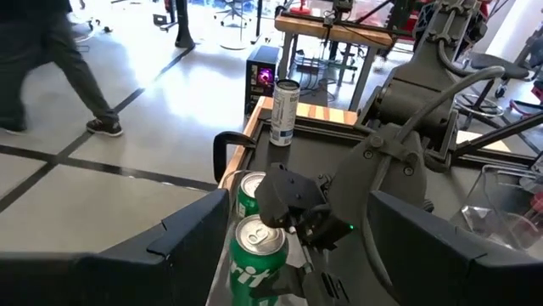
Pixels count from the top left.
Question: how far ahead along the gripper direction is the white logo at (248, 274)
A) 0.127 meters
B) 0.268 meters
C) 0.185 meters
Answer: A) 0.127 meters

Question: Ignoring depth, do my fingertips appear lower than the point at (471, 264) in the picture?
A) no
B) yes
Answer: A) no

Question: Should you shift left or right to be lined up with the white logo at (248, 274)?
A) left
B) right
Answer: A) left

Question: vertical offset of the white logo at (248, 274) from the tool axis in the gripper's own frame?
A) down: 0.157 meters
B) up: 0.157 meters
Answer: A) down: 0.157 meters

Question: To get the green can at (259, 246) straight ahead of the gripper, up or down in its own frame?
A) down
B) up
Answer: A) down

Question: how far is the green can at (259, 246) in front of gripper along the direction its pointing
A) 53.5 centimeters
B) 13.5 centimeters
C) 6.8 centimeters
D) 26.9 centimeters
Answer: B) 13.5 centimeters

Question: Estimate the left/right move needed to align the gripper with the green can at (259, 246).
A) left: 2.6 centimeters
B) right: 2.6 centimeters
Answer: A) left: 2.6 centimeters

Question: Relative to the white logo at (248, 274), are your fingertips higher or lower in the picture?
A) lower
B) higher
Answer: B) higher

